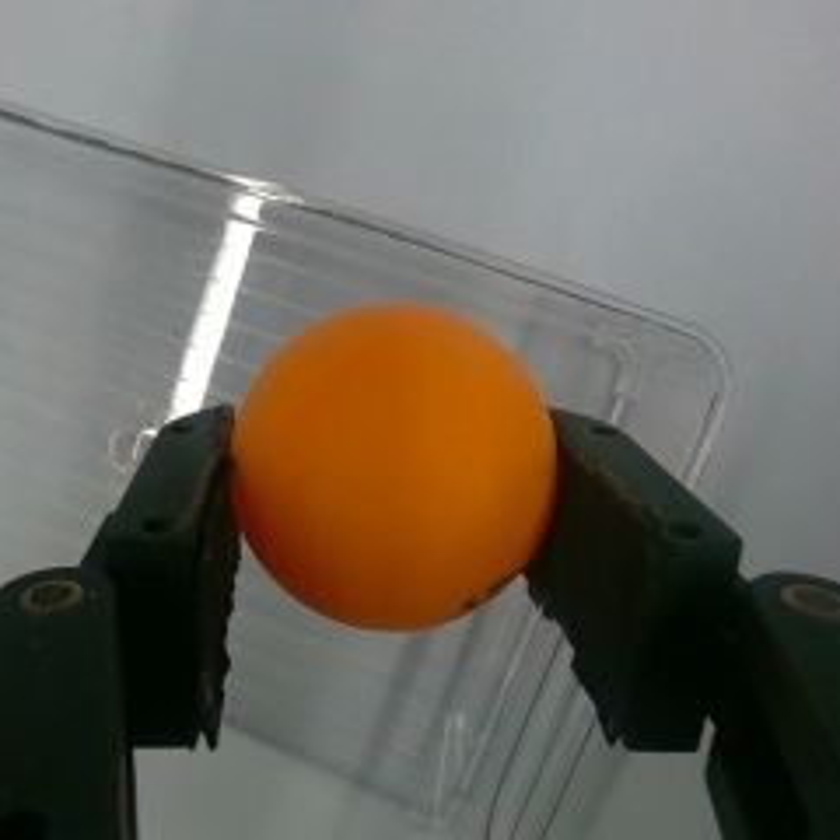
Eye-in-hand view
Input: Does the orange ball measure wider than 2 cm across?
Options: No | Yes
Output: Yes
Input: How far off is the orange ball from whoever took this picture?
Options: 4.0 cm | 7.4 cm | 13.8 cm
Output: 7.4 cm
